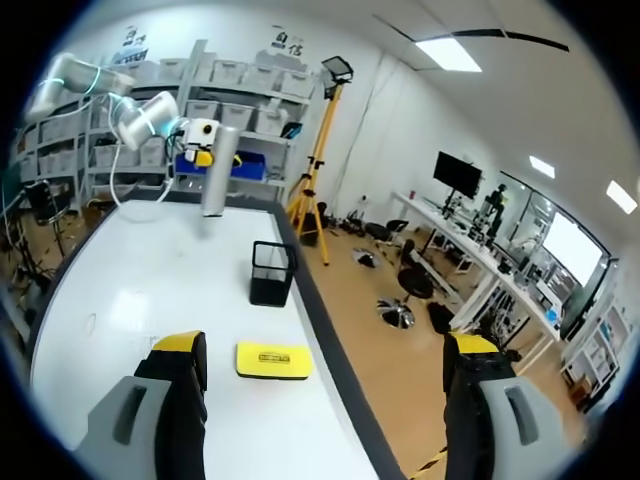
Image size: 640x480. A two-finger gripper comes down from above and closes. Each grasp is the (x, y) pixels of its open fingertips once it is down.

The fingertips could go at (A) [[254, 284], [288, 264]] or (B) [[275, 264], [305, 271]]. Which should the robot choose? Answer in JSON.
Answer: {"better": "B", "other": "finger_hits_object"}

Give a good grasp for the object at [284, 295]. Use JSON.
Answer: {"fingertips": [[248, 268], [297, 278]]}

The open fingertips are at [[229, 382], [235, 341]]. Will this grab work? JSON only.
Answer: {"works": false, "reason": "slips"}

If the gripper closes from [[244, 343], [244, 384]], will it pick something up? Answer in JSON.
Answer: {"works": false, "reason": "off_balance"}

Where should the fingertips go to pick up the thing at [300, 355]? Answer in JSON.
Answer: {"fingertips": [[282, 342], [287, 392]]}

